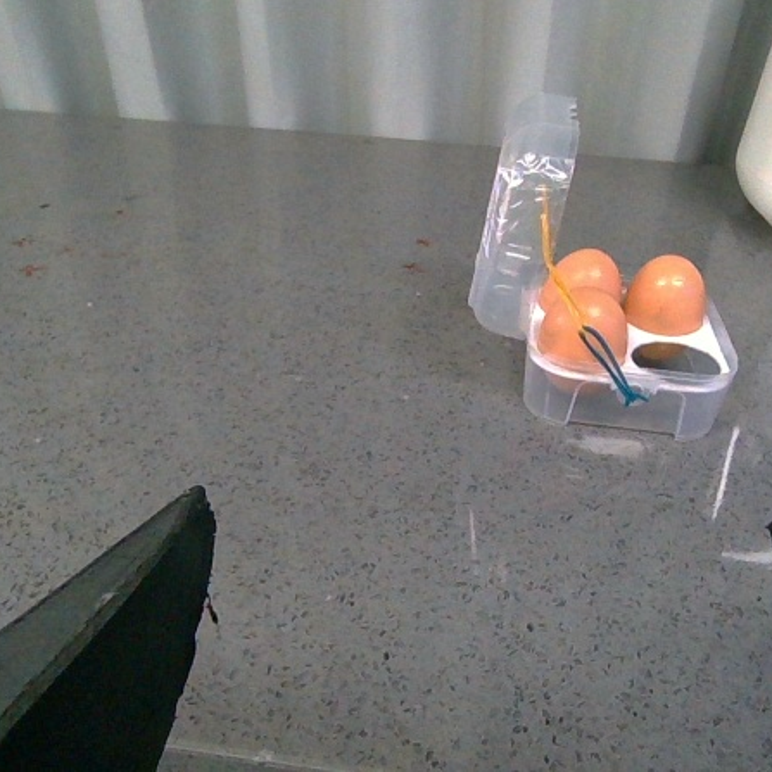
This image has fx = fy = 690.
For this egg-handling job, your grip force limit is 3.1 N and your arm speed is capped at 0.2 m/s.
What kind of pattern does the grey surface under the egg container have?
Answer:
Small dark speckles
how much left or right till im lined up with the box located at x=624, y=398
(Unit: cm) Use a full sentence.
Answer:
The side offset from the fingertips to the box located at x=624, y=398 works out to 7.8 centimetres to the right.
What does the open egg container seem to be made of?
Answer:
Clear plastic
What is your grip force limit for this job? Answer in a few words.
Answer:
3.1 N
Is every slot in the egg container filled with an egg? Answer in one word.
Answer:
No
